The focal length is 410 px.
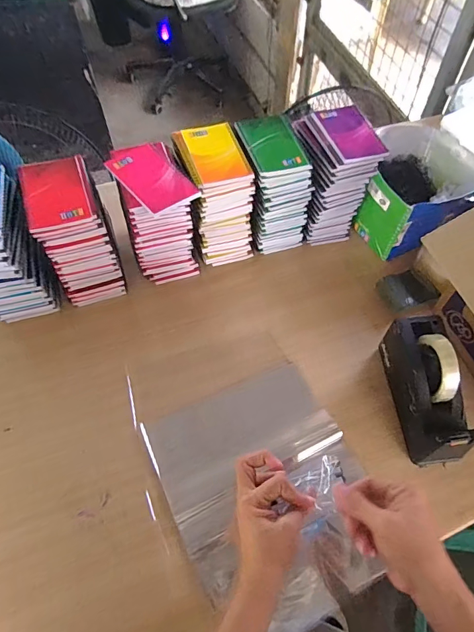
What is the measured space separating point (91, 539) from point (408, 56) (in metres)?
1.590

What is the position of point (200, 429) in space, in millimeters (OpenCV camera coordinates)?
(-54, 174, 629)

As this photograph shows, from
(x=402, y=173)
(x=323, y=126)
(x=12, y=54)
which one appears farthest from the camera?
(x=12, y=54)

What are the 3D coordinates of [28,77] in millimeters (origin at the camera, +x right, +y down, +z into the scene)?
(-935, -1082, 1999)

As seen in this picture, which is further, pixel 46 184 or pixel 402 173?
pixel 402 173

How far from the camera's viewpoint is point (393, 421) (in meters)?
0.622

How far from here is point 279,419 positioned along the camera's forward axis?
2.083 ft

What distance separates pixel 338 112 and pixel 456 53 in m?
0.727

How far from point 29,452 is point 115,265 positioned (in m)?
0.307

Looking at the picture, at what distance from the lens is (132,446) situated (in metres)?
0.600

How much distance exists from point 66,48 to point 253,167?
1761 mm

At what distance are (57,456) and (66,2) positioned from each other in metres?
1.971

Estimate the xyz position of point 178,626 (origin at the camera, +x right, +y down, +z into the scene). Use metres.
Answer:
(-0.067, 0.364, 0.478)

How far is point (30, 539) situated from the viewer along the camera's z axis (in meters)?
0.537

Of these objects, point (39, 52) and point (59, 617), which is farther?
point (39, 52)

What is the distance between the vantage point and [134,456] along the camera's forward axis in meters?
0.592

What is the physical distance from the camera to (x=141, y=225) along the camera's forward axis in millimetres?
633

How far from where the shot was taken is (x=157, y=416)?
62.4 centimetres

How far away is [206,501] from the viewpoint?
0.581 meters

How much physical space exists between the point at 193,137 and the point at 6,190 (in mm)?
287

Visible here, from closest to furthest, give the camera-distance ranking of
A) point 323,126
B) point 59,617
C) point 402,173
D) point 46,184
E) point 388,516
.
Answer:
point 388,516
point 59,617
point 46,184
point 323,126
point 402,173

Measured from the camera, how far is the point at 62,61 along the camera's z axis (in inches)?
77.19
